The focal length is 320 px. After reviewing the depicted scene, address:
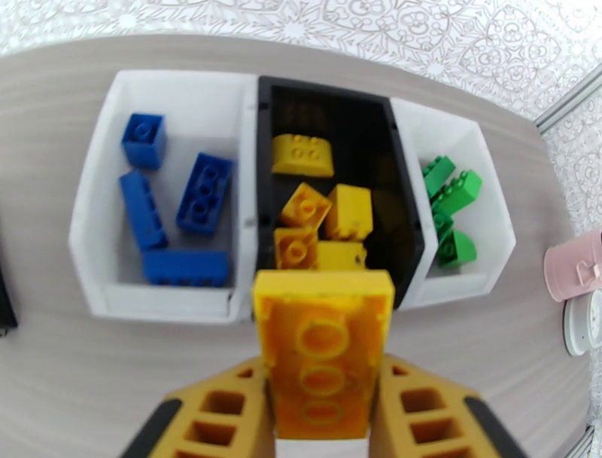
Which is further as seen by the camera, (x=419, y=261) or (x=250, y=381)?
(x=419, y=261)

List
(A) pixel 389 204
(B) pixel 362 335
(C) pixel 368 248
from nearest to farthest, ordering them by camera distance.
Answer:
(B) pixel 362 335 < (A) pixel 389 204 < (C) pixel 368 248

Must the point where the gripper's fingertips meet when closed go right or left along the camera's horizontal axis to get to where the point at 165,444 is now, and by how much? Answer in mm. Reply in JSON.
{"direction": "left", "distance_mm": 31}

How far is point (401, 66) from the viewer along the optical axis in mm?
454

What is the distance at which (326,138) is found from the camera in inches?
11.88

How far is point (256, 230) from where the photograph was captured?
0.185m

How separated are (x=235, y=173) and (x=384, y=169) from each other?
0.122 metres

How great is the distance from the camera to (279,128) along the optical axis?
28.1 centimetres

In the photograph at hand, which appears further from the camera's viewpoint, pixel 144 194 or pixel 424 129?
pixel 424 129

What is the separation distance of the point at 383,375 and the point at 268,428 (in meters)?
0.034

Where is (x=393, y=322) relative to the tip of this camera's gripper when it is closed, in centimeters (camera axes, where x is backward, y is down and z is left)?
(-18.4, 4.6, -7.0)

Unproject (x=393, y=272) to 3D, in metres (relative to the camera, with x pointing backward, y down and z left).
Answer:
(-0.244, 0.042, -0.062)

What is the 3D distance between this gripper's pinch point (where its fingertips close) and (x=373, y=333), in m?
0.033

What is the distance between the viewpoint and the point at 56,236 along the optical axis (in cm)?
20.2

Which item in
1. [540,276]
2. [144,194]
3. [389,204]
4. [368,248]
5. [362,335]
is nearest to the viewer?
[362,335]

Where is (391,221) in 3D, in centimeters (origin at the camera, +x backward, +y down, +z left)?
(-25.0, 0.1, -6.2)

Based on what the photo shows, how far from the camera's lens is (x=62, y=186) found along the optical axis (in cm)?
21.7

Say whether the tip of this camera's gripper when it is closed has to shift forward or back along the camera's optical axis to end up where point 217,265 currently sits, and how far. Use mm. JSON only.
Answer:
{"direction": "forward", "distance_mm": 121}

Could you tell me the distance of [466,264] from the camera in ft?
1.022

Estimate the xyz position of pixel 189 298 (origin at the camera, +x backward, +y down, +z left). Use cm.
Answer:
(-19.0, 5.2, 8.3)

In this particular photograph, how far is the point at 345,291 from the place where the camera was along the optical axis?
0.217 feet

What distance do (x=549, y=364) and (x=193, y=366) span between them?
18.52 inches

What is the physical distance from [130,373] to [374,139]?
0.289 meters

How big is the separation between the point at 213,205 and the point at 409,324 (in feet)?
0.679

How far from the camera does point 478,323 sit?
304mm

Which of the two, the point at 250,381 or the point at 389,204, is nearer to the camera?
the point at 250,381

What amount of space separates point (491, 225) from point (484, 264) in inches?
1.59
